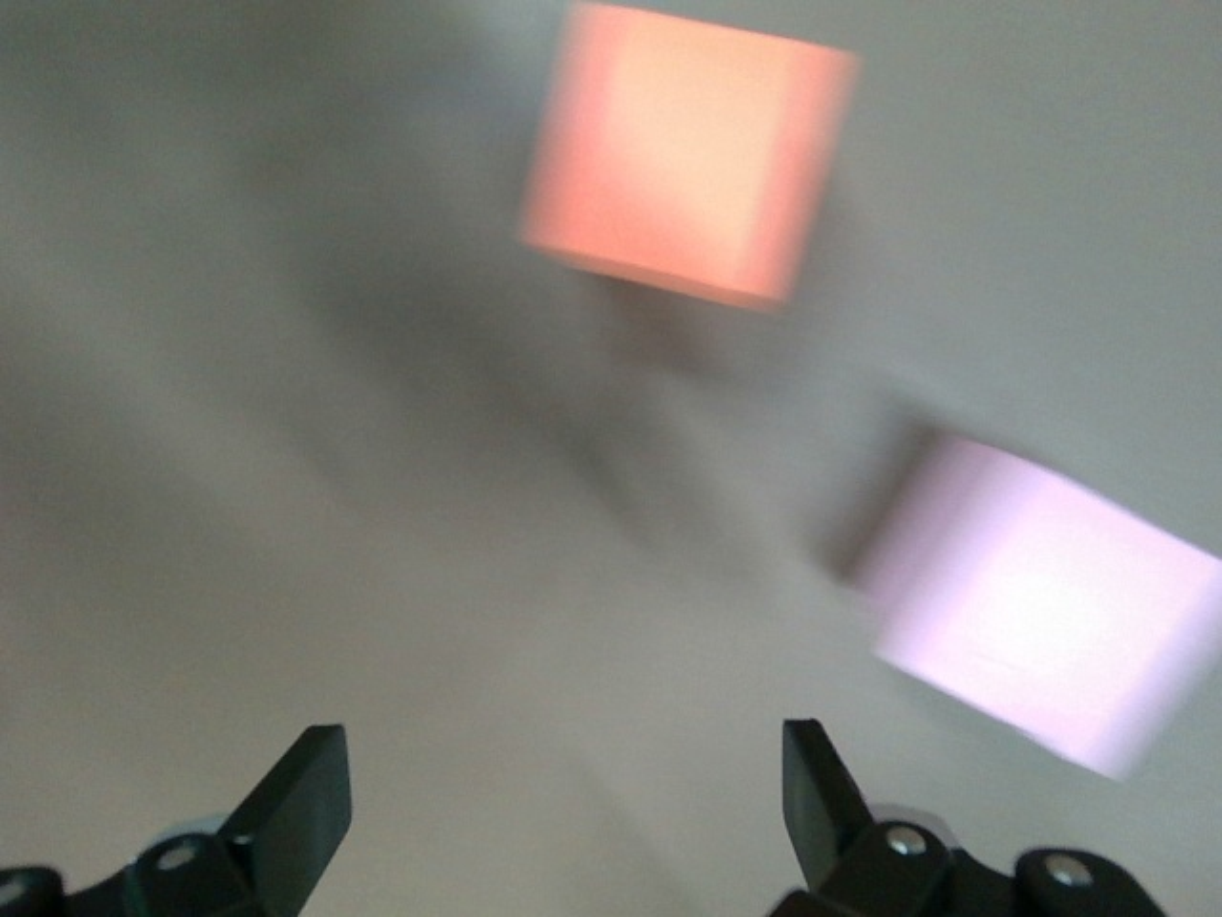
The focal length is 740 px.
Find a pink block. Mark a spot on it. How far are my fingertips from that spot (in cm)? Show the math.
Where the fingertips would meet: pixel (567, 730), depth ≈ 16.4 cm
Pink block: pixel (1028, 597), depth ≈ 19.2 cm
Forward = object depth − fingertip depth = 19.2 − 16.4 = 2.8 cm
Right of the fingertips ≈ 11.9 cm
Down from the fingertips ≈ -2.4 cm
Distance = √(forward² + right² + down²) = √(2.8² + 11.9² + (-2.4)²) = 12.5 cm
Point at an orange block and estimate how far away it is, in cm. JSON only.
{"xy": [684, 153], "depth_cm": 18.5}
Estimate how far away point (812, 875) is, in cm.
12.4
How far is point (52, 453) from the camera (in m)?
0.290
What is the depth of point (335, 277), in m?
0.264
